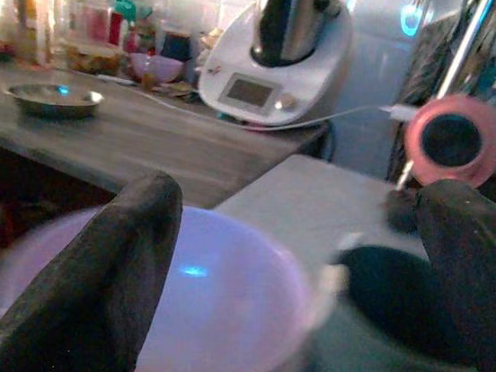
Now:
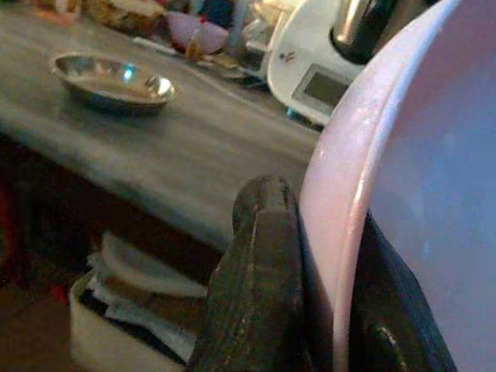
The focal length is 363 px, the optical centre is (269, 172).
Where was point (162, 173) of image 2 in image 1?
[71, 146]
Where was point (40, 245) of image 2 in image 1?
hidden
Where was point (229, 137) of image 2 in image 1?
[146, 129]
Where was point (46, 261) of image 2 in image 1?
hidden
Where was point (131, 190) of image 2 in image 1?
[43, 153]
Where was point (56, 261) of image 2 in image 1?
hidden
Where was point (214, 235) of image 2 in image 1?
[92, 173]
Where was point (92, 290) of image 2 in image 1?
hidden
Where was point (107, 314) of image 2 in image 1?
hidden
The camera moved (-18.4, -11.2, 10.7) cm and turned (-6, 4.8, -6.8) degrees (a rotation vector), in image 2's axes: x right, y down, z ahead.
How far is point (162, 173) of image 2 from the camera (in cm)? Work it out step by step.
Same point in image 1: (71, 146)
Lens distortion: small
Without the rotation = (71, 146) rotated by (6, -4.8, 6.8) degrees = (33, 78)
Disparity in x = 33 − 162 = -129 px
Pixels from centre = 33 − 269 = -236 px
Depth = (focal length × move right − pixels from centre × move ahead) / disparity = (363 × (-18.4) − (-236) × 10.7) / (-129) = (-6679.2 − (-2525.2)) / (-129) = -4154 / (-129) = 32.2 cm
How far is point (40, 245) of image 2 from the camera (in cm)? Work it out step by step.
Same point in image 1: hidden, so can't triangulate
Depth by eye ≈ 97.1 cm
